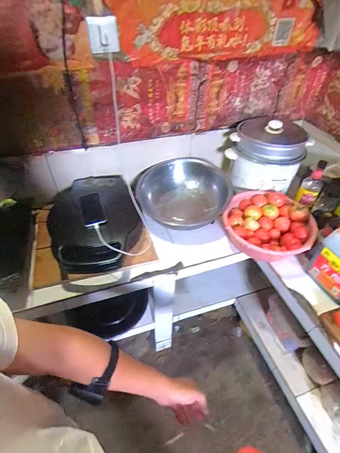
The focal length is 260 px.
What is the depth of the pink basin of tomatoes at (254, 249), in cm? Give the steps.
Opposite edges: (227, 207), (310, 249)
Actual span: about 34.8 cm
Span in the image = sqrt((310 - 227)^2 + (249 - 207)^2) = 93 px
Distance from the camera = focal length * actual span / span in the image = 260 * 34.8 / 93 = 97.3 cm
